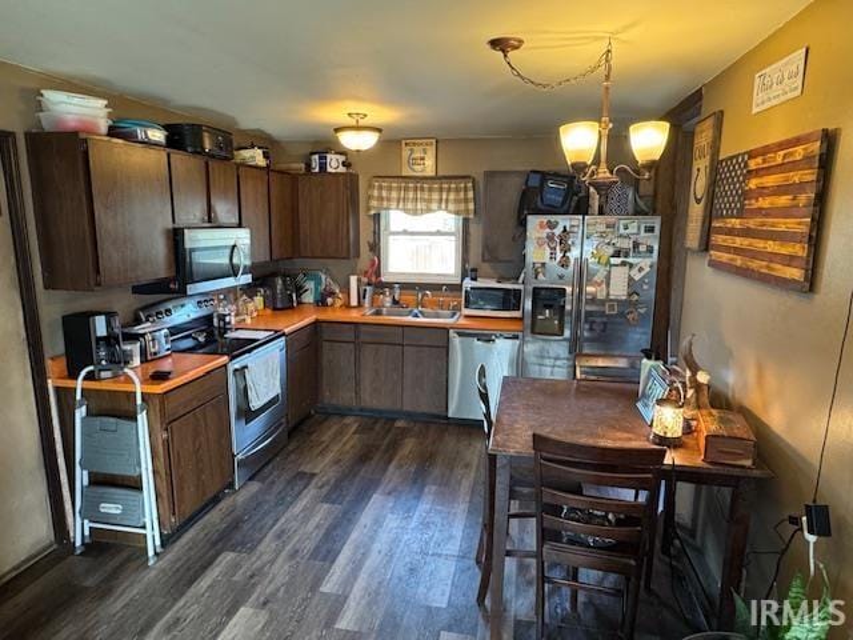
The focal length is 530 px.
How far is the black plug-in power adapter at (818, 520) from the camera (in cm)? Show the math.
Endpoints: (817, 502), (817, 538)
Real span ≈ 10.1 cm
Span in the image = 538 − 502 = 36 px
Distance from the camera = focal length × real span ÷ span in the image = 530 × 10.1 ÷ 36 = 148.7 cm
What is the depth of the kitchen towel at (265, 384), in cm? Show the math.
Endpoints: (259, 356), (265, 404)
Real span ≈ 32.0 cm
Span in the image = √((265 − 259)² + (404 − 356)²) = 48 px
Distance from the camera = focal length × real span ÷ span in the image = 530 × 32.0 ÷ 48 = 353.3 cm
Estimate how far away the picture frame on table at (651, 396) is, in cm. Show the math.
Endpoints: (663, 365), (643, 421)
Real span ≈ 25.6 cm
Span in the image = √((663 − 643)² + (421 − 365)²) = 59 px
Distance from the camera = focal length × real span ÷ span in the image = 530 × 25.6 ÷ 59 = 230.0 cm
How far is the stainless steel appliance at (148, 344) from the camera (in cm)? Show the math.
Endpoints: (123, 340), (171, 340)
Real span ≈ 28.2 cm
Span in the image = 171 − 123 = 48 px
Distance from the camera = focal length × real span ÷ span in the image = 530 × 28.2 ÷ 48 = 311.4 cm
